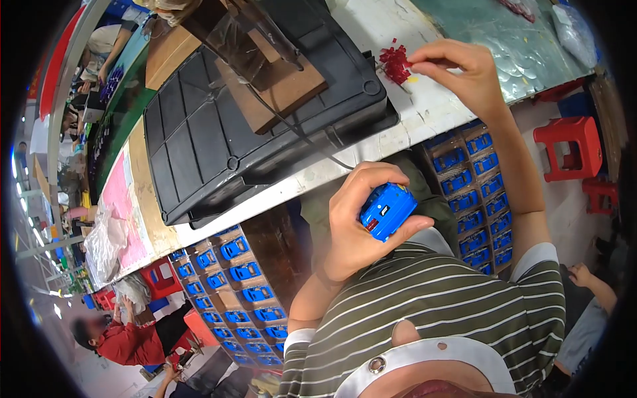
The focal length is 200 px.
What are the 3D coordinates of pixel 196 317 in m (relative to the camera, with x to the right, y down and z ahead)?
(-0.804, 0.788, 0.923)

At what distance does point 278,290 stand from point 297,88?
535mm

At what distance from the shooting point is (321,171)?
0.313 meters

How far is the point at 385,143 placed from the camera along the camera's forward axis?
0.289 metres

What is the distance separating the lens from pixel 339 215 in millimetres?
179

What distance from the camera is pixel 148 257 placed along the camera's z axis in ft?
1.545

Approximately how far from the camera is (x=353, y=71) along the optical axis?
0.204 metres

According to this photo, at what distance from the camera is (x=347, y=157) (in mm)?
302

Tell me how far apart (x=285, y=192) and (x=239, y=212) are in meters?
0.107

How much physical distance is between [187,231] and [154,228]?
17.4cm

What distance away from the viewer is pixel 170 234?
41.7cm

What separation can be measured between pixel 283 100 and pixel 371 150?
5.88 inches

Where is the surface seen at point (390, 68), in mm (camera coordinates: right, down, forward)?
(108, -201, 271)

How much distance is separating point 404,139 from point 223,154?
0.855 ft

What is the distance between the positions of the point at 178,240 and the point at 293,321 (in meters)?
0.344

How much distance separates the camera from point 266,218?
2.110ft

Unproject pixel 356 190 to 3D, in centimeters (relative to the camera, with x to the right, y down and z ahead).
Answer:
(2.7, -0.2, 16.9)

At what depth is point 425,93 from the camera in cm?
26.5
